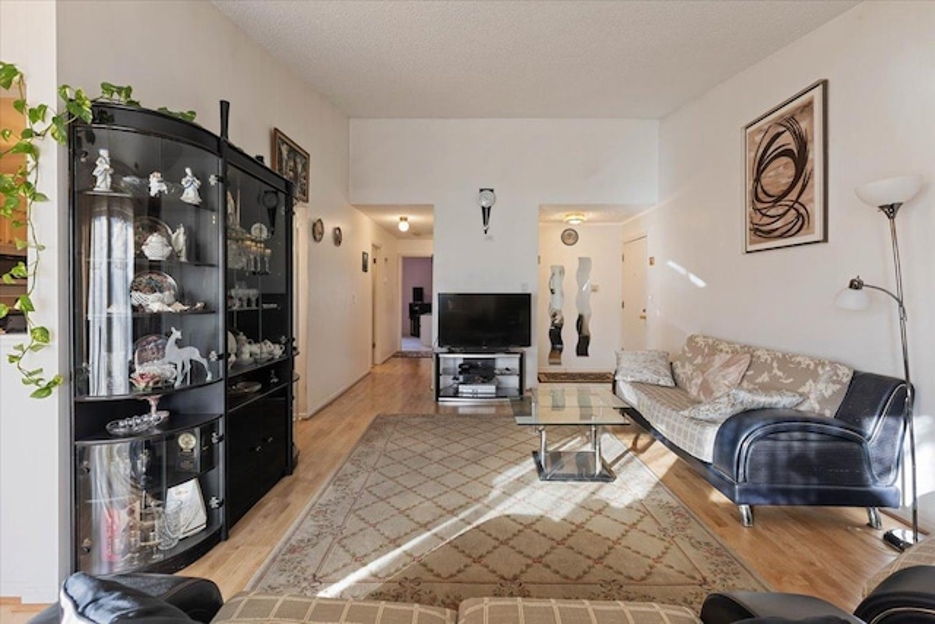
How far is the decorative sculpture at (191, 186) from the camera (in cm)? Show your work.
Edges: (190, 168), (189, 204)
Actual size ≈ 17.6 cm
Size in the image = sqrt((190 - 189)^2 + (204 - 168)^2) = 36 px
Focal length ≈ 430 px
Depth = focal length * actual size / size in the image = 430 * 17.6 / 36 = 210.2 cm
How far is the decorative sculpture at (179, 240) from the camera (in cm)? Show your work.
Edges: (180, 224), (182, 262)
Actual size ≈ 18.6 cm
Size in the image = sqrt((182 - 180)^2 + (262 - 224)^2) = 38 px
Depth = focal length * actual size / size in the image = 430 * 18.6 / 38 = 210.5 cm
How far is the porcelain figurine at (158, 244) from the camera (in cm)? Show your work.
Edges: (141, 247), (172, 247)
Actual size ≈ 14.7 cm
Size in the image = 172 - 141 = 31 px
Depth = focal length * actual size / size in the image = 430 * 14.7 / 31 = 203.9 cm
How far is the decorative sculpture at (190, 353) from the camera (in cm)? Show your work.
Edges: (171, 327), (210, 380)
Actual size ≈ 31.5 cm
Size in the image = sqrt((210 - 171)^2 + (380 - 327)^2) = 66 px
Depth = focal length * actual size / size in the image = 430 * 31.5 / 66 = 205.2 cm
